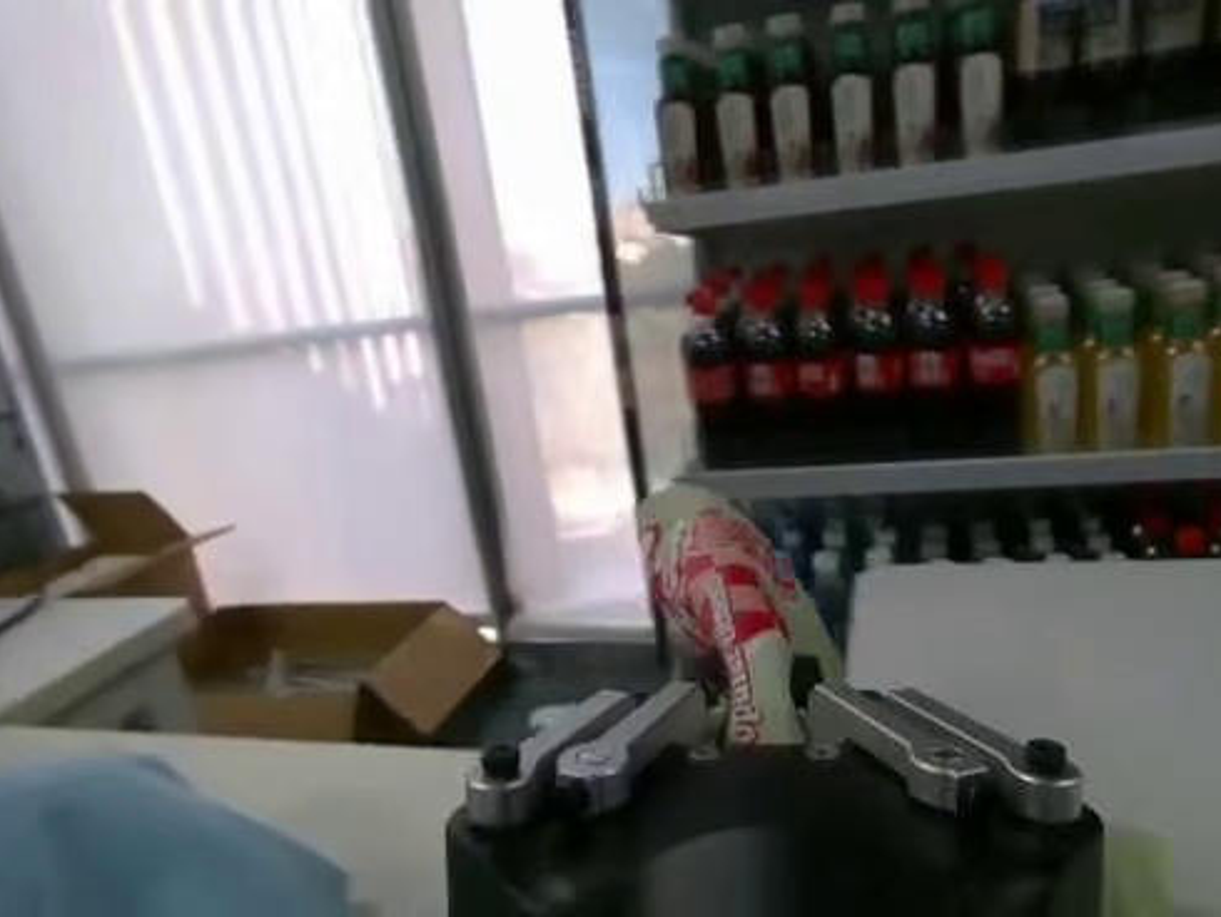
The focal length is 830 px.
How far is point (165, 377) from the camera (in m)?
2.16
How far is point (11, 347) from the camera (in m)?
2.23
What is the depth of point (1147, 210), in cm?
123.3
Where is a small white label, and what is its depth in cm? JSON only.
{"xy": [853, 88], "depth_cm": 96.6}
